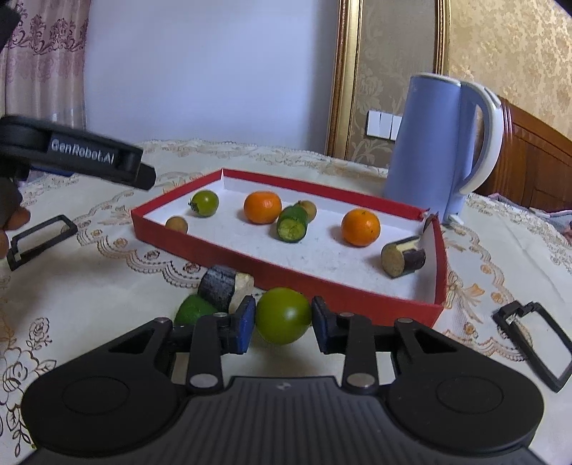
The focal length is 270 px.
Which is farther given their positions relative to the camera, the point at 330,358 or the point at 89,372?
the point at 330,358

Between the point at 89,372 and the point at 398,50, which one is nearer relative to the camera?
the point at 89,372

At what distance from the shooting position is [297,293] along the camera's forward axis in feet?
0.452

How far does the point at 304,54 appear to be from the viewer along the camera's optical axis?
32.84 inches

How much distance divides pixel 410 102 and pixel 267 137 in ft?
2.409

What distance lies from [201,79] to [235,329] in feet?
3.683

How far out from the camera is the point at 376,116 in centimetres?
82.5

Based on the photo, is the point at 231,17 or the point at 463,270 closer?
the point at 463,270

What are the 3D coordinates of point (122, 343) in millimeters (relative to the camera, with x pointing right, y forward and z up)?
(-51, 69, -33)

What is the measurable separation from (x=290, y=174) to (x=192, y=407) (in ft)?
1.635

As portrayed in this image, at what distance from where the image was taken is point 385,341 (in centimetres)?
8.6

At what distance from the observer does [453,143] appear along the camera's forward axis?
321 mm

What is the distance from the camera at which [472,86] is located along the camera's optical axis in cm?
26.0

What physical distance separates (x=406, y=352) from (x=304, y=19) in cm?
110.4

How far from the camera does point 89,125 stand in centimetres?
105.2

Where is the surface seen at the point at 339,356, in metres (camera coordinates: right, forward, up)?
(0.039, 0.170, -0.082)

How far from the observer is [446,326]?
0.191 m

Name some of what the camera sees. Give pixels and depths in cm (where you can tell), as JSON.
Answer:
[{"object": "cream embroidered worktop", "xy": [107, 272], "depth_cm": 22.3}, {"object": "green wedge", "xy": [193, 310], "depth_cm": 16.5}, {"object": "dark cut cylinder", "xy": [219, 289], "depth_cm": 18.1}, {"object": "shallow red cardboard tray", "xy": [286, 283]}, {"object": "round green fruit", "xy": [283, 315], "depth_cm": 12.6}]
